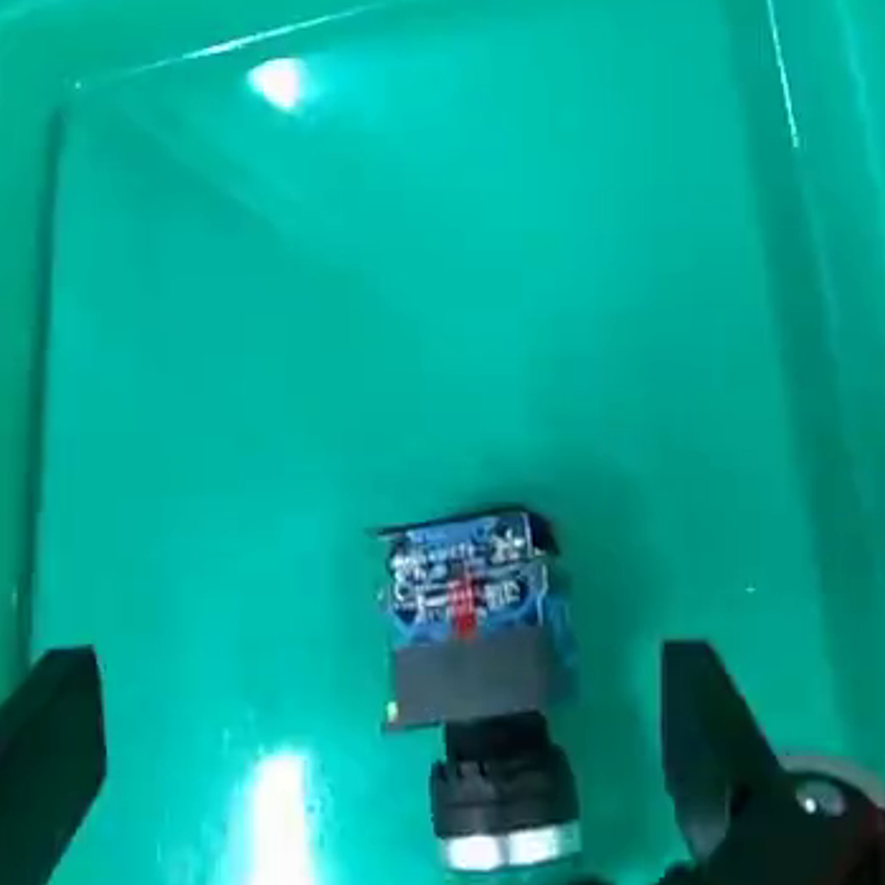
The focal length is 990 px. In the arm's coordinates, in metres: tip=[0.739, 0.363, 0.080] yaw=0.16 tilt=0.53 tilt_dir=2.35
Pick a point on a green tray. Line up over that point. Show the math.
Green tray: pixel (495, 163)
Spot straight below the gripper: (472, 650)
Error right in the picture: about 0.001 m
Error up in the picture: about 0.118 m
Picture right, in the arm's axes = (cos(yaw), sin(yaw)) = (cos(0.16), sin(0.16)) = (0.987, 0.159)
Picture up, in the arm's axes = (-sin(yaw), cos(yaw)) = (-0.159, 0.987)
Move = error right * picture right + error up * picture up = 0.001 * (0.987, 0.159) + 0.118 * (-0.159, 0.987) = (-0.018, 0.117) m
Goal = tip + move = (0.739, 0.363) + (-0.018, 0.117) = (0.721, 0.480) m
Distance to move = sqrt((-0.018)^2 + 0.117^2) = 0.118 m
Lined up to begin with (within 0.02 m)? 0.118 >= 0.02, so no
